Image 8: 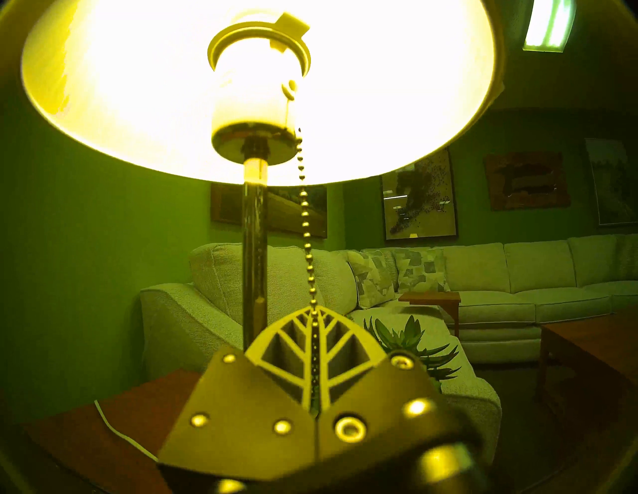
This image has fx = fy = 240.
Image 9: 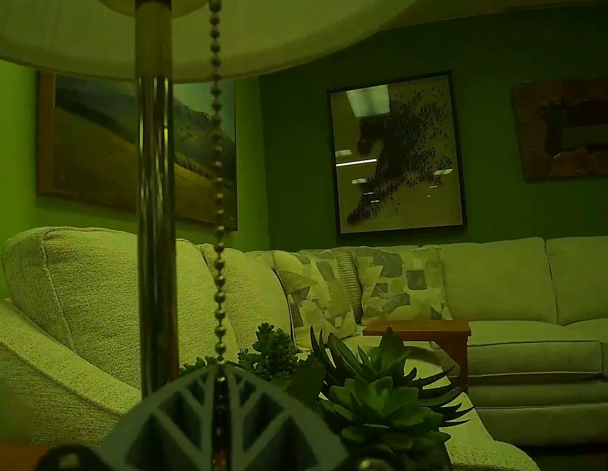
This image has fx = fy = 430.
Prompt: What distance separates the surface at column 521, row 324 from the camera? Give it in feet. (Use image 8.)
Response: 4.9 ft.

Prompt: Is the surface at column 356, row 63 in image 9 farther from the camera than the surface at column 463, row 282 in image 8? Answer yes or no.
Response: Yes.

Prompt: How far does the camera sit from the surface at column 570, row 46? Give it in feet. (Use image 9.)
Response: 8.9 ft.

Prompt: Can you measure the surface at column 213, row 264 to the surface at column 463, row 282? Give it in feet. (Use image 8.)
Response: 7.2 ft.

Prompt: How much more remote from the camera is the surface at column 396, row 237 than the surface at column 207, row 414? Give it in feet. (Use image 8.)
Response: 8.9 ft.

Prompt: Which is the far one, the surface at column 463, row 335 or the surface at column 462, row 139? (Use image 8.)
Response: The surface at column 462, row 139.

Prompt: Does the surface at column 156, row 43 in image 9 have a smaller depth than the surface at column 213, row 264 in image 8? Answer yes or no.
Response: Yes.

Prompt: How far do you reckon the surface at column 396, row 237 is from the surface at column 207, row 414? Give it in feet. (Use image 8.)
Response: 9.4 ft.

